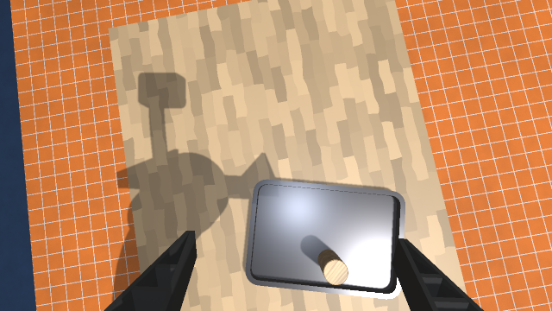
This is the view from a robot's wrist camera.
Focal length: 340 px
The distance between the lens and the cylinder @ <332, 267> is 0.296m.
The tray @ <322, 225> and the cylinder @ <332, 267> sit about 0.067m from each other.
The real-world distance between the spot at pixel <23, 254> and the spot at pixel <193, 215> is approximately 1.299m.
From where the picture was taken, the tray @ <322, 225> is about 0.358m away.
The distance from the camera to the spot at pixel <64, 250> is 0.368m.
